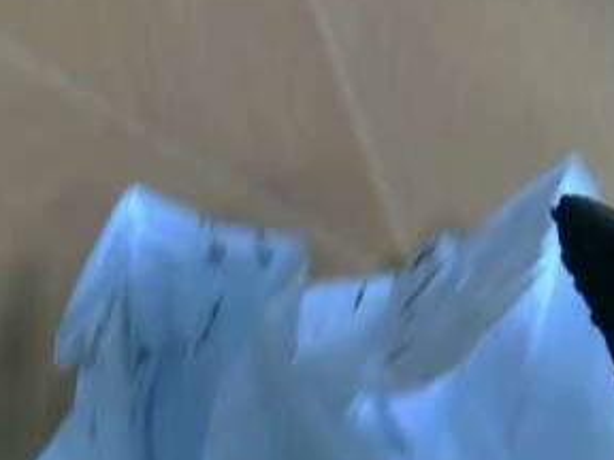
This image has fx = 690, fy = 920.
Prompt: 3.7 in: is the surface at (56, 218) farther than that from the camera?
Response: Yes

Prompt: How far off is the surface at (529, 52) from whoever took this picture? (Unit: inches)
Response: ~8.9 in

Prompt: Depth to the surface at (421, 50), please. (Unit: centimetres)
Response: ~22.2 cm

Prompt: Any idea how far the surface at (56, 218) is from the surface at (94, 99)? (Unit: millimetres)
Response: ~32 mm

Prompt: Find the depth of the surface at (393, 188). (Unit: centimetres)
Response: ~20.5 cm

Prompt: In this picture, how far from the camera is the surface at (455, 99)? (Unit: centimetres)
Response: ~21.7 cm

